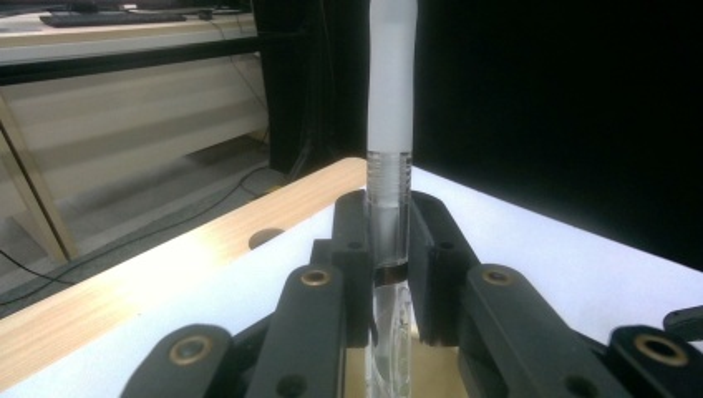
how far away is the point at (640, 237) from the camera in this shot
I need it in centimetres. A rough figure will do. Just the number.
66

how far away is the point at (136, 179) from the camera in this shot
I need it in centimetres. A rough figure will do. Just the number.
172

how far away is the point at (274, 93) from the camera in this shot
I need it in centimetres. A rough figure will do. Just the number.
149

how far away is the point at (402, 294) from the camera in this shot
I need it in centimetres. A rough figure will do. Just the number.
9

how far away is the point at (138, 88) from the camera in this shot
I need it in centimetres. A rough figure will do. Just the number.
128

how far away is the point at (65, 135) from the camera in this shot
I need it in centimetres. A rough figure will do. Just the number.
114

